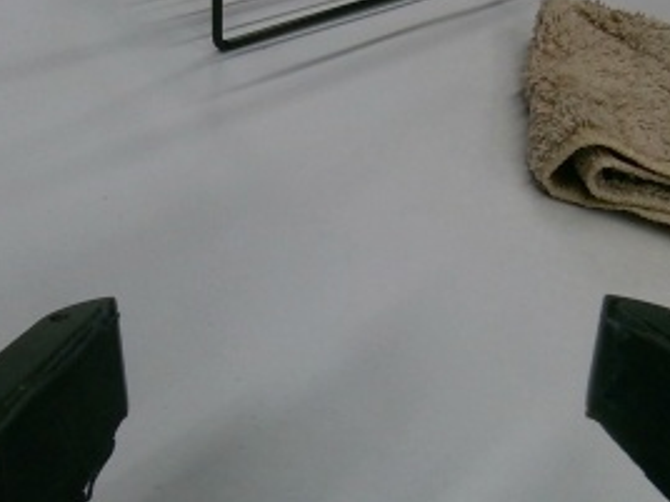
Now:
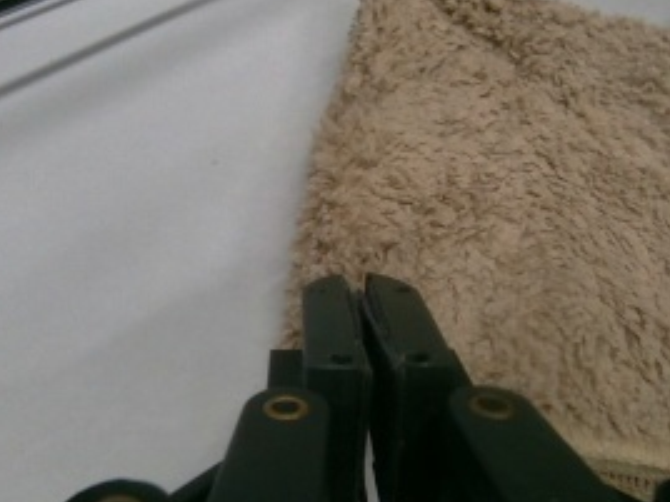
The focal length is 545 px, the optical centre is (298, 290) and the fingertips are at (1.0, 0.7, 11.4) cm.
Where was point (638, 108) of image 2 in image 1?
out of view
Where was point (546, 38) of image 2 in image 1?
[650, 34]
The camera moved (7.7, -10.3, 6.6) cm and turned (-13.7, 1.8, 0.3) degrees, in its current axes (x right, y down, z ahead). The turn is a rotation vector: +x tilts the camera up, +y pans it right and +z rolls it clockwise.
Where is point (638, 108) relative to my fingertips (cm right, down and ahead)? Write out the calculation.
Same point in image 1: out of view, so can't triangulate
Estimated depth: about 15.9 cm
Right of the camera = (x - centre x) * depth / focal length = (638 - 298) * 15.9 / 545 = 9.9 cm
Down from the camera = (y - centre y) * depth / focal length = (108 - 290) * 15.9 / 545 = -5.3 cm
Offset = (right, down, depth) - fingertips = (9.9, -5.3, 15.9) - (1.0, 0.7, 11.4) = (8.9, -6.0, 4.5) cm
Between the fingers? no
